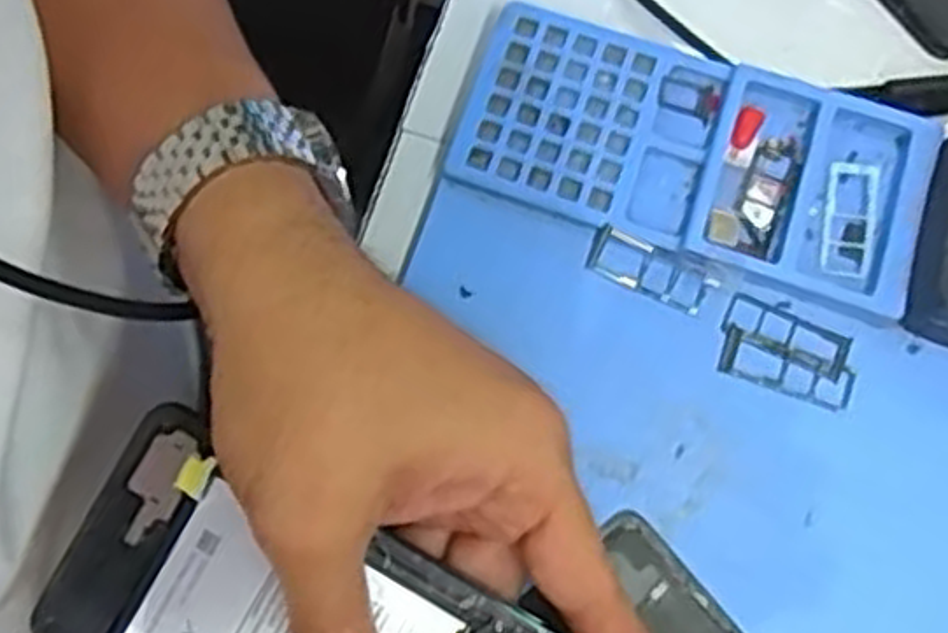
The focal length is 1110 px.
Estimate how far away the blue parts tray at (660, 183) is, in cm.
36.8
